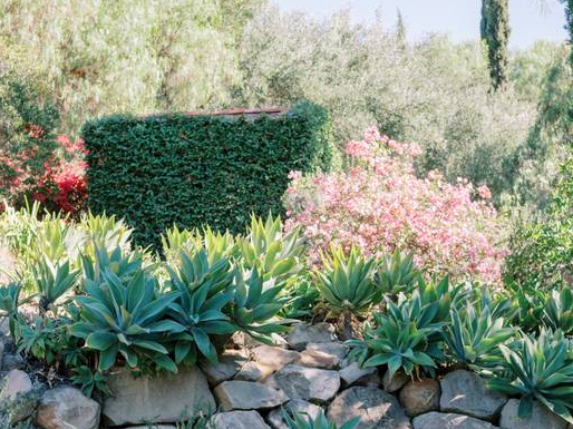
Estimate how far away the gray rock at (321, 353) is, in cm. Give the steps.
Edge pixels: (298, 355), (345, 355)
True span ~ 30.5 cm
Span in pixels = 345 - 298 = 47 px
Focal length ~ 830 px
Depth = focal length * true span / span in pixels = 830 * 30.5 / 47 = 538.6 cm
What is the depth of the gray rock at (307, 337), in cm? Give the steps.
Edge pixels: (286, 342), (332, 329)
True span ~ 32.1 cm
Span in pixels = sqrt((332 - 286)**2 + (342 - 329)**2) = 48 px
Depth = focal length * true span / span in pixels = 830 * 32.1 / 48 = 555.1 cm
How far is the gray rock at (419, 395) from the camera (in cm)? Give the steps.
Edge pixels: (398, 397), (440, 397)
True span ~ 25.7 cm
Span in pixels = 440 - 398 = 42 px
Depth = focal length * true span / span in pixels = 830 * 25.7 / 42 = 507.9 cm
